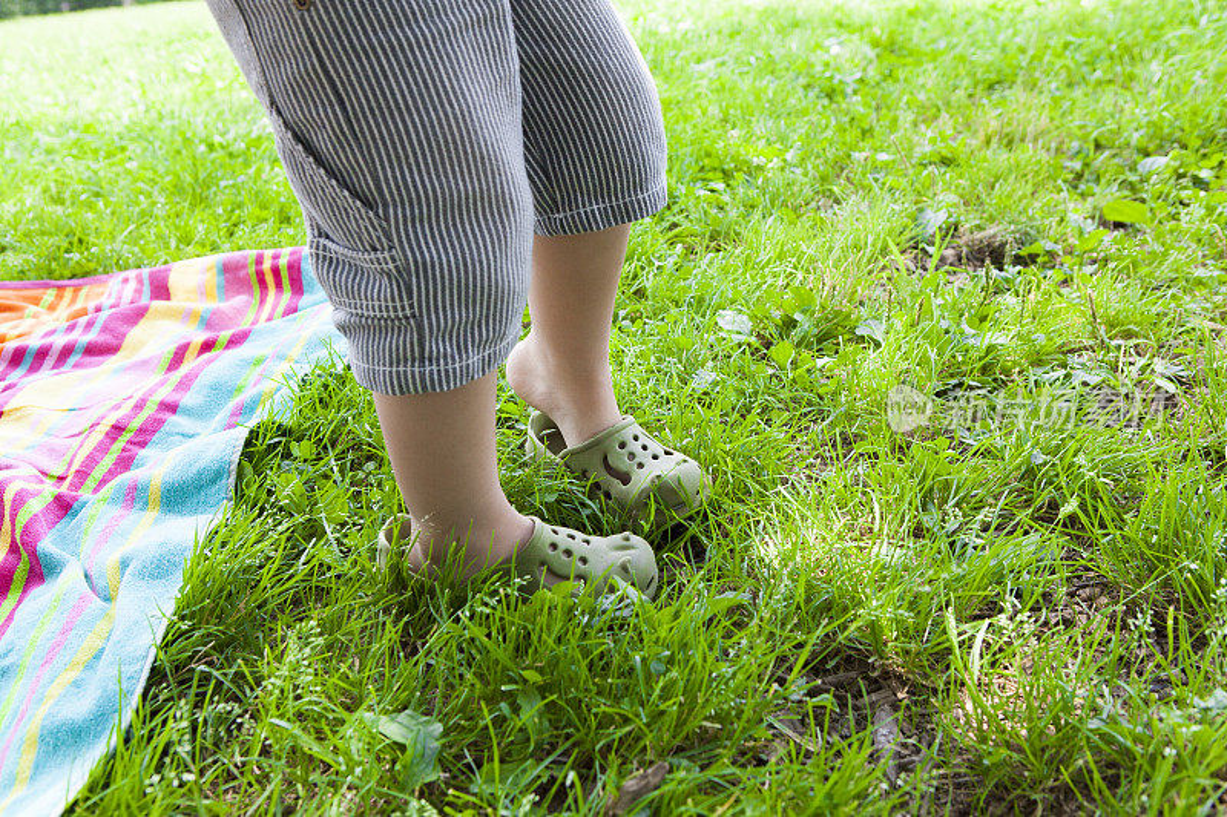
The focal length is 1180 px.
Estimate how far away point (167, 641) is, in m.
0.650
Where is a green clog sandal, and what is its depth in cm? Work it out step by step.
Pixel: (560, 557)
Endpoints: (379, 538), (655, 569)
Span in the image = sqrt((655 - 379)^2 + (569 - 538)^2) = 278 px
Actual span: about 16.0 cm
Depth = focal length * actual span / span in the image = 1180 * 16.0 / 278 = 67.9 cm
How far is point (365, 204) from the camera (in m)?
0.560
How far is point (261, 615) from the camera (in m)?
0.672
